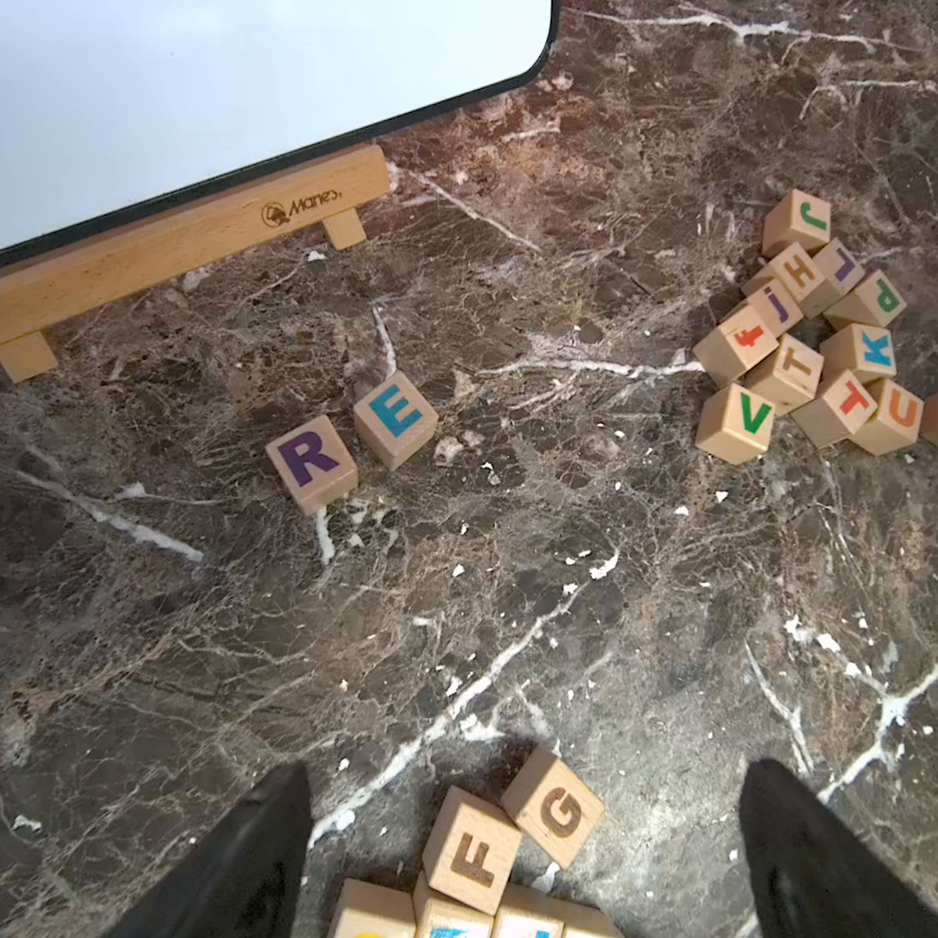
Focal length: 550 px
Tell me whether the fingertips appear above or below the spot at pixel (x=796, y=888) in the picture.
In the picture, the fingertips are above the spot at pixel (x=796, y=888).
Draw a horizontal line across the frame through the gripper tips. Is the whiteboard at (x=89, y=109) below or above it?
The whiteboard at (x=89, y=109) appears above the gripper tips in the frame.
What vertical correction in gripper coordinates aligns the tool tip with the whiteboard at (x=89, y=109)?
It's 10.9 centimeters up in the gripper's frame.
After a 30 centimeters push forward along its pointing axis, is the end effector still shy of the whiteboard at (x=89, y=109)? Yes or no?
no
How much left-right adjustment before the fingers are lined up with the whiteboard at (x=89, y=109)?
Should be 15.6 centimeters to the left.
